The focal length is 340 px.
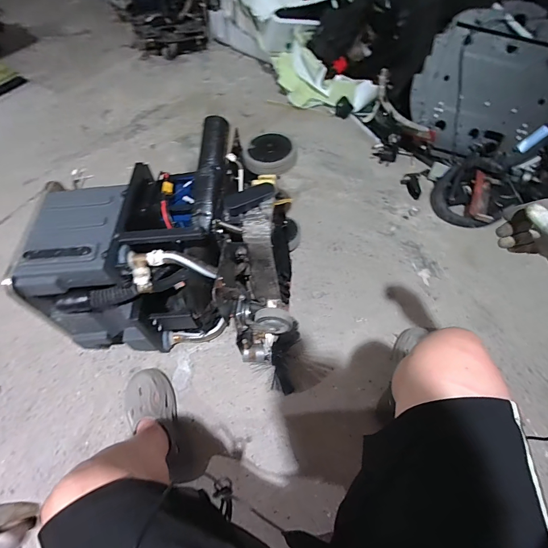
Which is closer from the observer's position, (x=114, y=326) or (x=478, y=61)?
(x=114, y=326)

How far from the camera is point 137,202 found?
2.802 feet

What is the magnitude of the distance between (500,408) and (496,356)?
0.667 metres

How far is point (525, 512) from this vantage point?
36.8cm

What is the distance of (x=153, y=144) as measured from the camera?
5.132 ft

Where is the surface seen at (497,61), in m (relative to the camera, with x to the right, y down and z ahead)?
(0.715, -0.679, 1.078)

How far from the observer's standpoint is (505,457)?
39.1cm

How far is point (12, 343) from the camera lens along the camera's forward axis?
1.074 metres

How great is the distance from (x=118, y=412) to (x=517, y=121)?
1.527m

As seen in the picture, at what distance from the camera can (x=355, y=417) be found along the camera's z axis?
2.981ft

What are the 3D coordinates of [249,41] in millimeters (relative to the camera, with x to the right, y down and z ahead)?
(-121, -1183, 1746)

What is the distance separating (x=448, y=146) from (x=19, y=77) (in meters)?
2.226

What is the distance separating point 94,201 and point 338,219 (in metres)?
0.790

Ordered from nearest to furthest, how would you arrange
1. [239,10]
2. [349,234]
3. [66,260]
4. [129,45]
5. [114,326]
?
[66,260] → [114,326] → [349,234] → [239,10] → [129,45]

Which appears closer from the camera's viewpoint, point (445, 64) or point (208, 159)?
point (208, 159)

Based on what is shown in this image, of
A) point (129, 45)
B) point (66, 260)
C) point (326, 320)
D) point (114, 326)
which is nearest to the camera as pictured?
point (66, 260)

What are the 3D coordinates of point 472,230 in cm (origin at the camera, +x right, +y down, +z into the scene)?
(66.0, -14.3, 111.2)

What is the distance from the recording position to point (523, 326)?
964 mm

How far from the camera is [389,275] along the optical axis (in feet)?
3.644

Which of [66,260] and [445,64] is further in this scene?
[445,64]

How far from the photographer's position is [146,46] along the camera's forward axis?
6.236 feet

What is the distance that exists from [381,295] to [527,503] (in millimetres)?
741

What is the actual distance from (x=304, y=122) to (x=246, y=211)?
0.886 metres
